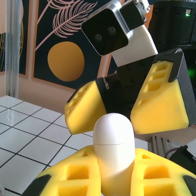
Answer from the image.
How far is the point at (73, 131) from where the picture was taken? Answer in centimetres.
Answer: ~14.4 centimetres
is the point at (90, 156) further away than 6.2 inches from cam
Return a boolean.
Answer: false
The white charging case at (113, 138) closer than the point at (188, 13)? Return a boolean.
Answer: true
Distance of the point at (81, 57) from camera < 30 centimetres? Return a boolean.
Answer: false
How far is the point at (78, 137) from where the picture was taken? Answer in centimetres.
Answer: ~61.6 centimetres
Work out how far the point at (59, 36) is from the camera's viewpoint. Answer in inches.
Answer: ~28.1 inches
